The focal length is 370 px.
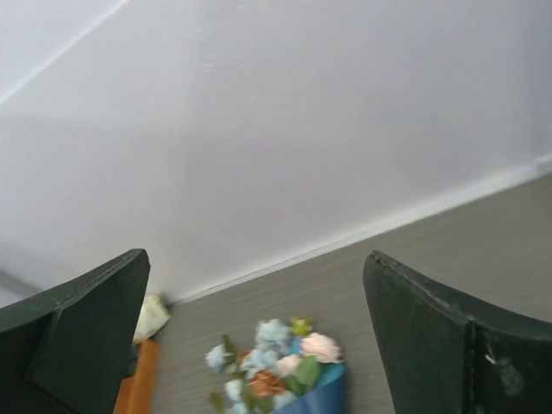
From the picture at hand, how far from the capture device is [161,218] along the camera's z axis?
75.5 centimetres

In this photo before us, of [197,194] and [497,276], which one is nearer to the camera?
[497,276]

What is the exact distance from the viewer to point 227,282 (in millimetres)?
904

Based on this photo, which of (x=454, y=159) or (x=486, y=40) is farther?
(x=454, y=159)

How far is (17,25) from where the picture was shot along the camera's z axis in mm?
482

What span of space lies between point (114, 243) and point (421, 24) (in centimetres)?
70.6

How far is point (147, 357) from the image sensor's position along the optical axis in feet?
2.793

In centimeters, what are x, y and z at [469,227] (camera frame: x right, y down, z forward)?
(34.3, 3.6, 67.4)

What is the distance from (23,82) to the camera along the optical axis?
1.768ft

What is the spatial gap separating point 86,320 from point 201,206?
64.6 cm

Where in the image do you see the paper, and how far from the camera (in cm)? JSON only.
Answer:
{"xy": [322, 390], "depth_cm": 54.6}

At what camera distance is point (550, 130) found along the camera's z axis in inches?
24.52

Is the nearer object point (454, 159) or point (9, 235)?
point (454, 159)

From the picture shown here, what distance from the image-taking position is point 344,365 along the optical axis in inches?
25.10

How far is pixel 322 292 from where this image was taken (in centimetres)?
75.0

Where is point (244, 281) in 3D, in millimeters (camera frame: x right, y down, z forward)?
(-75, 177, 880)

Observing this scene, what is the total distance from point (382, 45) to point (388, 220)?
1.167 ft

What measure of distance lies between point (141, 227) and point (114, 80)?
0.327 metres
